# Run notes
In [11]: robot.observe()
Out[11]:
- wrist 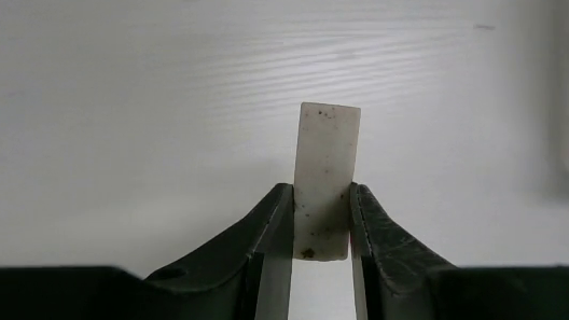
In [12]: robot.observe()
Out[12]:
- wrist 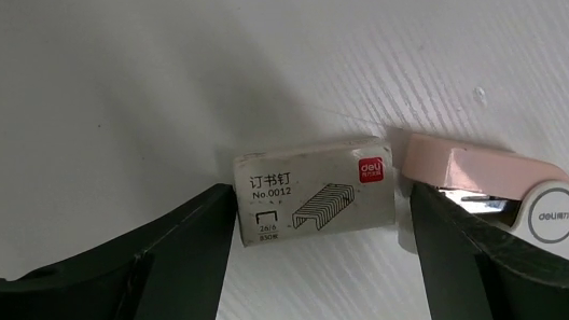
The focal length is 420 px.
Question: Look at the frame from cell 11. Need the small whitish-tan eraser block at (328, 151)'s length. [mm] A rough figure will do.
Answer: 53

